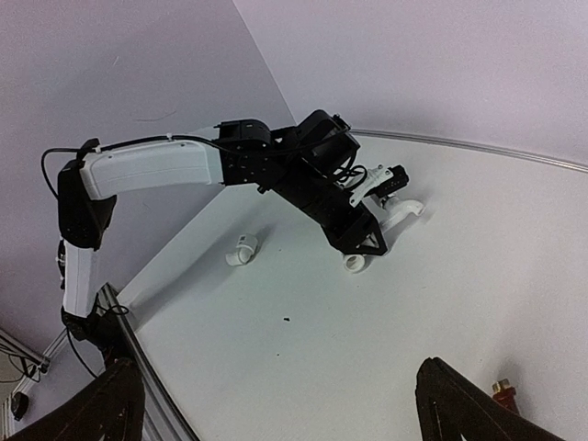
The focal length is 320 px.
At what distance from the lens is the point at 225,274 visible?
2.023ft

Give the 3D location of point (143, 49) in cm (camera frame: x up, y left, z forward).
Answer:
(43.2, 36.0, 66.0)

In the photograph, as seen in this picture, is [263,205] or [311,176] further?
[263,205]

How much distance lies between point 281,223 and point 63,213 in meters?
0.418

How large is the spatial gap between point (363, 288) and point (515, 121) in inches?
17.43

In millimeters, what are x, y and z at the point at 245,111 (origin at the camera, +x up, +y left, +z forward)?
(323, 122, 893)

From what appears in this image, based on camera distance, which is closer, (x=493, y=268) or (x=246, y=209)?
(x=493, y=268)

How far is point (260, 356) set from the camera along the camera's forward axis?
1.477 ft

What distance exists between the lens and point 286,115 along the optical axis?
992mm

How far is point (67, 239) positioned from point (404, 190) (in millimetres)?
569

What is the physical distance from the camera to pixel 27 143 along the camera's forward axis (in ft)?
1.753

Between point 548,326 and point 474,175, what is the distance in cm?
31.5

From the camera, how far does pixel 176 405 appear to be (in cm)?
44.0

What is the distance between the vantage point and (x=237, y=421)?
1.257 ft

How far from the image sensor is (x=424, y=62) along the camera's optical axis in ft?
1.811

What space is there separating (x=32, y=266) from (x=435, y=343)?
33.38 inches

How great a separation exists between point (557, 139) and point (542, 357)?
0.415m

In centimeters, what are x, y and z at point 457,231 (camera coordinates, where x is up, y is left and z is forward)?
(-1.7, -26.7, 44.7)

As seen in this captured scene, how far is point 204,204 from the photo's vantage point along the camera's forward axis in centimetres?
86.4

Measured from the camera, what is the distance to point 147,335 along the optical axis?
0.588 metres

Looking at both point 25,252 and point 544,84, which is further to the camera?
point 25,252

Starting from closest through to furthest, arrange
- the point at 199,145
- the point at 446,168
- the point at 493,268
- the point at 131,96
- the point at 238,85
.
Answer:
1. the point at 199,145
2. the point at 493,268
3. the point at 446,168
4. the point at 131,96
5. the point at 238,85

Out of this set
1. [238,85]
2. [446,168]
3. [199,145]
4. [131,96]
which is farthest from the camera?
[238,85]
